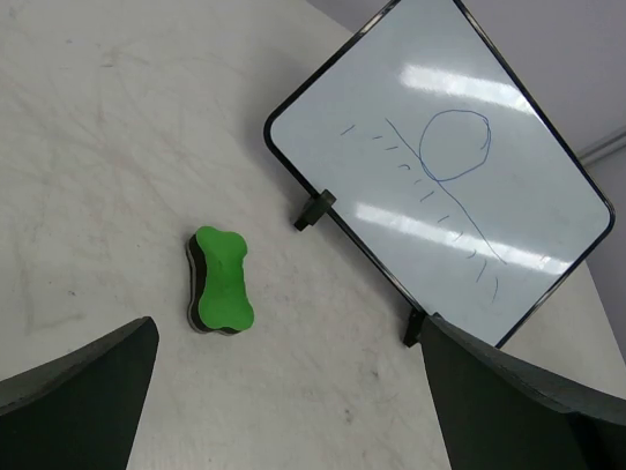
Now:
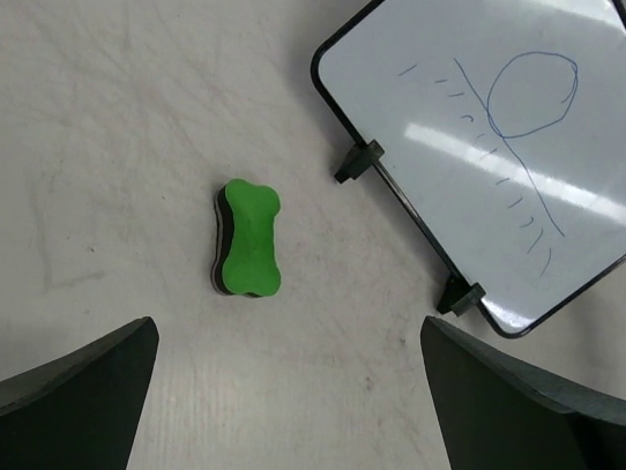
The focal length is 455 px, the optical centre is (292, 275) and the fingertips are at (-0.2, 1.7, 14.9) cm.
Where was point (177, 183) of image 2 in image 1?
[150, 233]
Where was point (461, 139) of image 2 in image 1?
[401, 184]
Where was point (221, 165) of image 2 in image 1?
[190, 218]
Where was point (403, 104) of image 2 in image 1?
[348, 158]
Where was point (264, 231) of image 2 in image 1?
[234, 271]
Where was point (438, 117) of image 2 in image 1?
[379, 167]
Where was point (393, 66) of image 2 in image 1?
[335, 127]
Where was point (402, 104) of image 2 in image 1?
[347, 158]
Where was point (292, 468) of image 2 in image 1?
out of view
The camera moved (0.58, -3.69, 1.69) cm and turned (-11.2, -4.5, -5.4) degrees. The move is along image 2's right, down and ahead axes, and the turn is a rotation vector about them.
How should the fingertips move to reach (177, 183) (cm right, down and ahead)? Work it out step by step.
Match in image 1: (150, 233)
Lens distortion: small
Without the rotation = (150, 233) rotated by (11.2, 4.5, 5.4) degrees = (192, 130)
Parallax in y = 130 - 183 = -53 px
Pixels from centre = 130 - 275 = -145 px
Depth = (focal length · move down - pixels from centre · move ahead) / parallax = (455 · (-3.69) - (-145) · 1.69) / (-53) = (-1678.95 - (-245.05)) / (-53) = -1433.9 / (-53) = 27.1 cm
Right of the camera = (x - centre x) · depth / focal length = (177 - 292) · 27.1 / 455 = -6.8 cm
Down from the camera = (y - centre y) · depth / focal length = (183 - 275) · 27.1 / 455 = -5.5 cm
Offset = (right, down, depth) - fingertips = (-6.8, -5.5, 27.1) - (-0.2, 1.7, 14.9) = (-6.6, -7.2, 12.2) cm
Between the fingers? no
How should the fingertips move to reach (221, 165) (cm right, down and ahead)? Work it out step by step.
Match in image 1: (190, 218)
Lens distortion: small
Without the rotation = (190, 218) rotated by (11.2, 4.5, 5.4) degrees = (233, 118)
Parallax in y = 118 - 165 = -47 px
Pixels from centre = 118 - 275 = -157 px
Depth = (focal length · move down - pixels from centre · move ahead) / parallax = (455 · (-3.69) - (-157) · 1.69) / (-47) = (-1678.95 - (-265.33)) / (-47) = -1413.62 / (-47) = 30.1 cm
Right of the camera = (x - centre x) · depth / focal length = (221 - 292) · 30.1 / 455 = -4.7 cm
Down from the camera = (y - centre y) · depth / focal length = (165 - 275) · 30.1 / 455 = -7.3 cm
Offset = (right, down, depth) - fingertips = (-4.7, -7.3, 30.1) - (-0.2, 1.7, 14.9) = (-4.5, -9.0, 15.2) cm
Between the fingers? no
